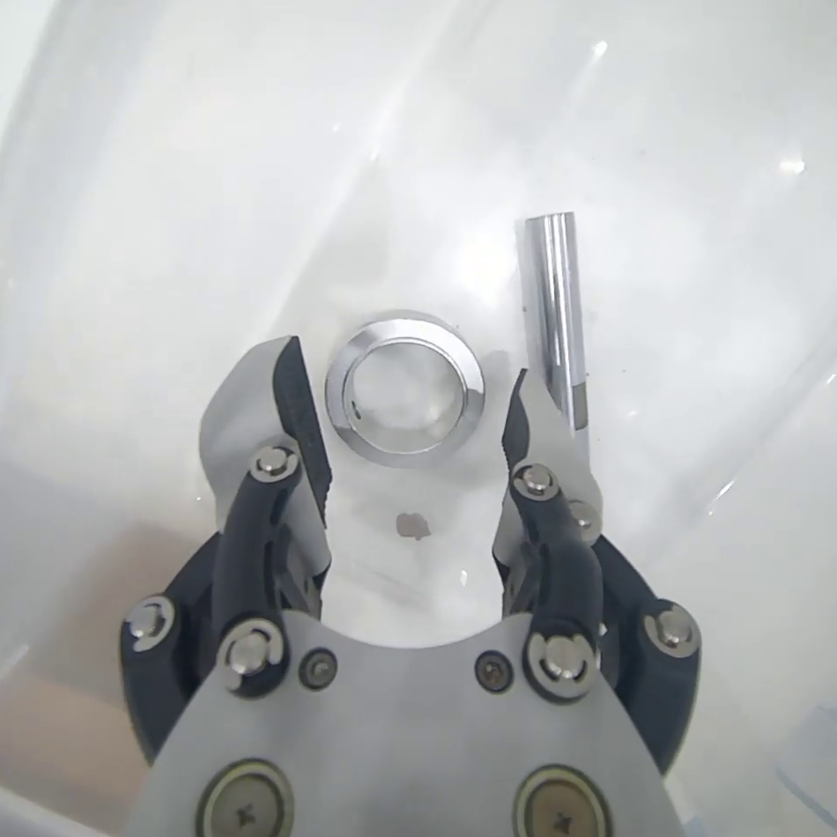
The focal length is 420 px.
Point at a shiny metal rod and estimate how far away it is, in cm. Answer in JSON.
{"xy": [551, 288], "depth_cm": 12.7}
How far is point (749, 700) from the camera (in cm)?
19.4
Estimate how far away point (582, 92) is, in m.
0.119
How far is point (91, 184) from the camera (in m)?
0.128
